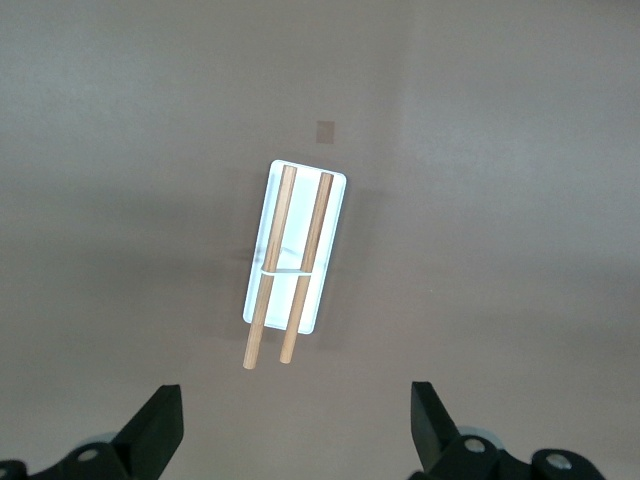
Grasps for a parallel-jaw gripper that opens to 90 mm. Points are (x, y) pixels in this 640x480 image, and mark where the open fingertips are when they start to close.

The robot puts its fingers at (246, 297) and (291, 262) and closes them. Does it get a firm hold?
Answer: Yes

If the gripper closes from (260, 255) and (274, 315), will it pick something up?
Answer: No

